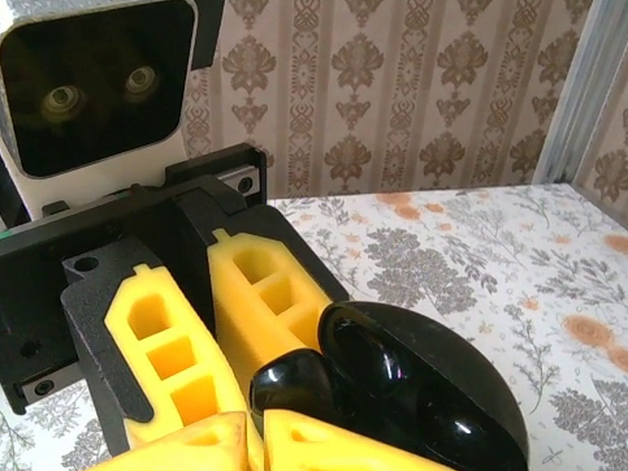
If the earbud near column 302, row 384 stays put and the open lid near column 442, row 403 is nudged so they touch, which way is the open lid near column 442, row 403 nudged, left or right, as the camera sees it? left
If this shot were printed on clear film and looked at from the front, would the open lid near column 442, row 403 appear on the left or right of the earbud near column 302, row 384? right
